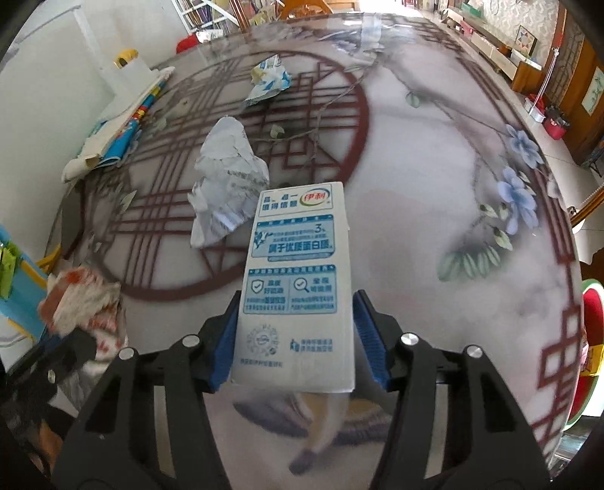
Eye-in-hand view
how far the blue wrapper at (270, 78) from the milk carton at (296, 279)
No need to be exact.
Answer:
About 22 cm.
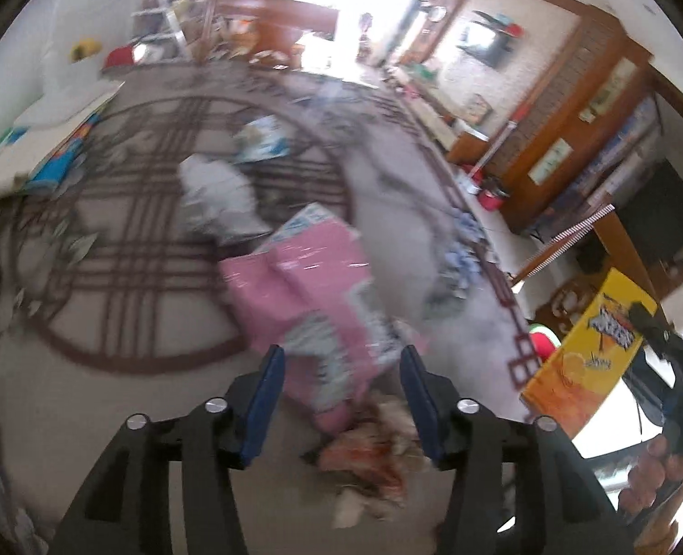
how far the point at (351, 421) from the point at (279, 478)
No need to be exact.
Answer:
About 7 cm.
